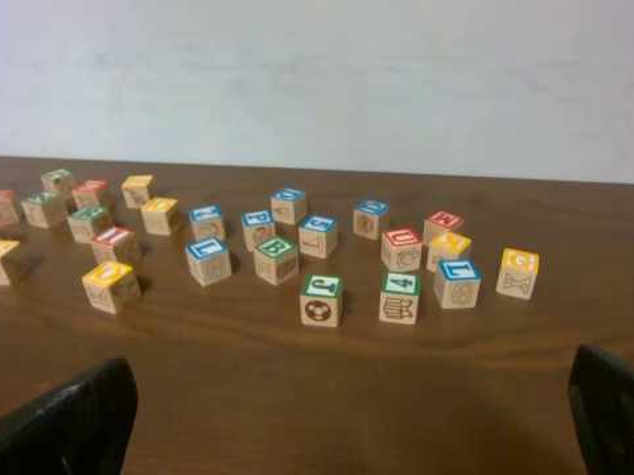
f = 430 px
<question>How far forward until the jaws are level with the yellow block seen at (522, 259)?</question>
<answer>Looks like 26.5 cm.</answer>
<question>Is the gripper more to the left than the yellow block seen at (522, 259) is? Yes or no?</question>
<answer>yes</answer>
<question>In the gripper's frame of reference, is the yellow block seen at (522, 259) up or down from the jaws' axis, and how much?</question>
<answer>It's 10.5 cm down.</answer>
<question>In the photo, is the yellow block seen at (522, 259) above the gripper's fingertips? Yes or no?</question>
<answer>Yes.</answer>
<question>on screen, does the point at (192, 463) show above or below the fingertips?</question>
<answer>The point at (192, 463) appears below the fingertips in the picture.</answer>
